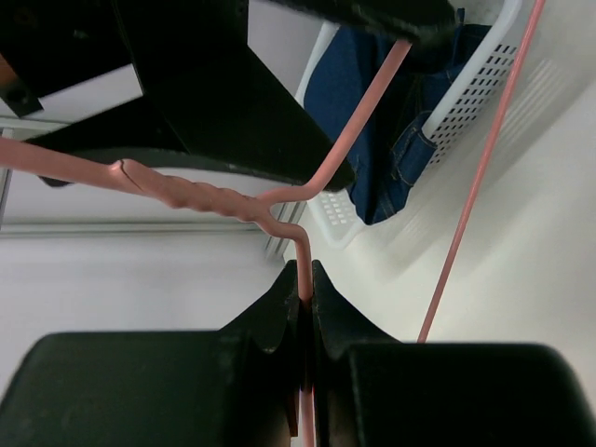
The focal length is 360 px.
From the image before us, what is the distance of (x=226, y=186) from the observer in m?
0.799

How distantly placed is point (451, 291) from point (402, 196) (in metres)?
0.179

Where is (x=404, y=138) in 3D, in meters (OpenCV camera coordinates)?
(0.091, -0.077, 0.325)

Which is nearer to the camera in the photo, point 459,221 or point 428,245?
point 459,221

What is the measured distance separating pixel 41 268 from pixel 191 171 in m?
0.344

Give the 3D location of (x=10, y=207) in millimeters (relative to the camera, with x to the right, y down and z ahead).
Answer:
(-558, -32, 687)

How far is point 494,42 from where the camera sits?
0.908 ft

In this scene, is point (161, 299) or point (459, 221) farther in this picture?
point (161, 299)

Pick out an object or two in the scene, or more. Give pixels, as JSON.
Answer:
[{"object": "pink wire hanger", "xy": [214, 200]}]

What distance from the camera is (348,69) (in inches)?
14.16

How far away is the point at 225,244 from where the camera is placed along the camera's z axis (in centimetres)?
88.4

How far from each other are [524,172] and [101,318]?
0.715m

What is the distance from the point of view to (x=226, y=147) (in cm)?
13.8

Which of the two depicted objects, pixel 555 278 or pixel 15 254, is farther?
pixel 15 254

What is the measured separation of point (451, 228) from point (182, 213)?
1.965 feet

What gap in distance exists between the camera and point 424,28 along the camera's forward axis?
0.247ft

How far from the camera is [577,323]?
1.042ft

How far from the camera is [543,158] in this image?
1.123 feet
